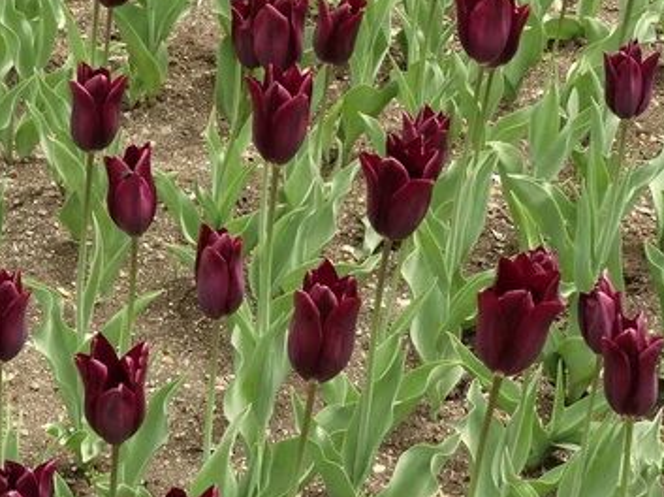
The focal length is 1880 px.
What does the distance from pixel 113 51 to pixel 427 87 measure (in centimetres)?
93

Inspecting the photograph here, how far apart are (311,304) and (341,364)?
107mm

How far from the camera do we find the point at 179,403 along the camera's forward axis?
3.58 m

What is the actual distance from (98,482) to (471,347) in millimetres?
969

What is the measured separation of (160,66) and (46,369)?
1.12 metres

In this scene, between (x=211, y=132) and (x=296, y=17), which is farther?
(x=211, y=132)

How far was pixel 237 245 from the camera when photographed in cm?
268

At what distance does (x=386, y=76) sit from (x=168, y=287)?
3.90 ft

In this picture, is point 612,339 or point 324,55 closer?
point 612,339

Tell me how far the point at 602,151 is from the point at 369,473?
1070mm

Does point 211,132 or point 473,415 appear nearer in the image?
point 473,415

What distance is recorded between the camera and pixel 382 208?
268 cm

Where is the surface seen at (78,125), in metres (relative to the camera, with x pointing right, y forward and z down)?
(-0.41, 3.02, -0.20)

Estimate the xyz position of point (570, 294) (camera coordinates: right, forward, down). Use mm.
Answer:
(479, 3793, 93)

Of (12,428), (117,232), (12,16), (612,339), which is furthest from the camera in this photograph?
(12,16)

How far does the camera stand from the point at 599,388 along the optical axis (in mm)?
3687

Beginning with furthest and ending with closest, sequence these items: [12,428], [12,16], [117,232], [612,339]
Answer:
[12,16]
[117,232]
[12,428]
[612,339]

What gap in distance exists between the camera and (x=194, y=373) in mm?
3669

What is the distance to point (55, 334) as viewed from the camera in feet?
10.8

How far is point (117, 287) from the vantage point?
12.8 ft

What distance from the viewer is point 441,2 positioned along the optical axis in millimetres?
4441

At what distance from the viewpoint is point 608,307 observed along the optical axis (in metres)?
2.61

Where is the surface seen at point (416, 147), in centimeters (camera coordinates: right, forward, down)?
(12, 271, -14)
